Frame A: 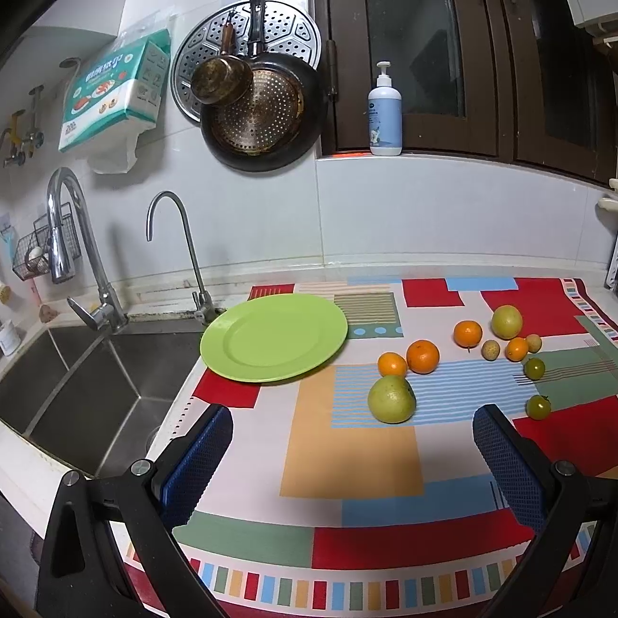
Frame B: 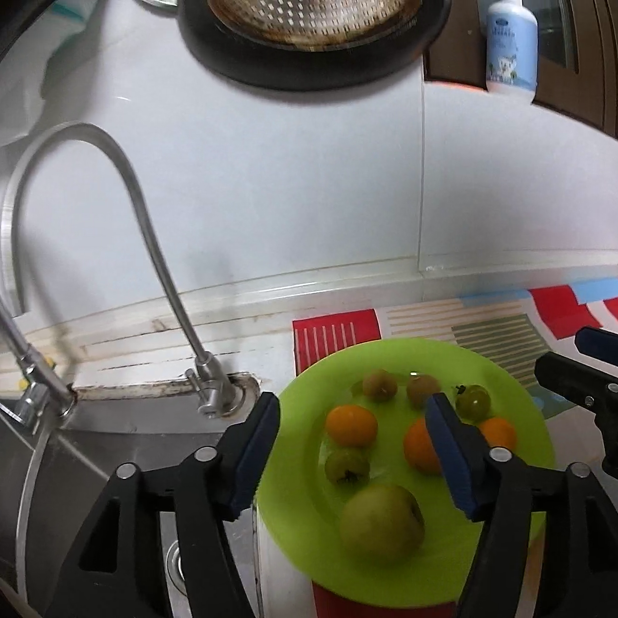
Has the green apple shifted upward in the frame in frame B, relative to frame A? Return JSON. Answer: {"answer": "no"}
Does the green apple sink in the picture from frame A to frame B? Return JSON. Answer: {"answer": "yes"}
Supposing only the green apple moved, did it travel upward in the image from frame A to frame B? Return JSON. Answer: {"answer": "no"}
